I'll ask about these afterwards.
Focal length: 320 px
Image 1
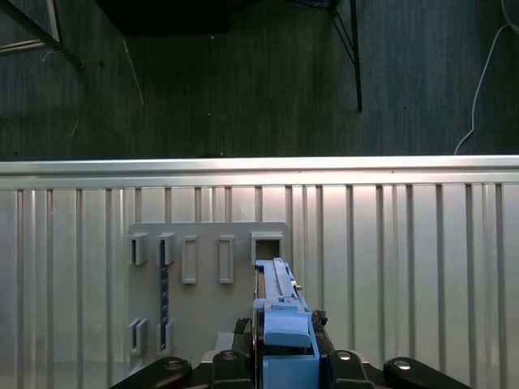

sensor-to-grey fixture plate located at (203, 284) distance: 16.0 inches
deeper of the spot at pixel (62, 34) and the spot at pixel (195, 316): The spot at pixel (62, 34)
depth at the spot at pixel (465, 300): 16.4 inches
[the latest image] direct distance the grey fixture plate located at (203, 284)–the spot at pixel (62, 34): 53.1 inches
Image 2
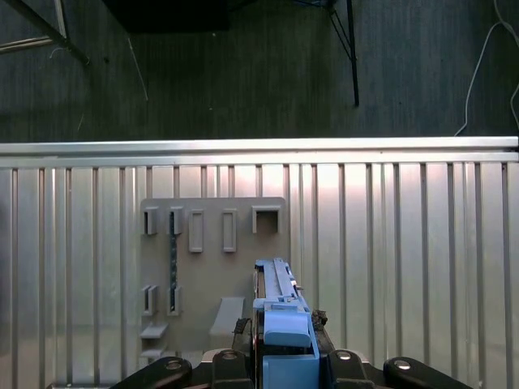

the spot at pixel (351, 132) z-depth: 50.9 inches
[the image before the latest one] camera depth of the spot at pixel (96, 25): 49.7 inches
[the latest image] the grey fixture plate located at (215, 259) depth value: 17.7 inches
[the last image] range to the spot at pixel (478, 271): 18.0 inches
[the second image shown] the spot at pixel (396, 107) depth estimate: 51.2 inches
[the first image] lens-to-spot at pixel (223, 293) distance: 16.0 inches
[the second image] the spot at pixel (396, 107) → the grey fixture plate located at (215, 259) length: 45.1 inches
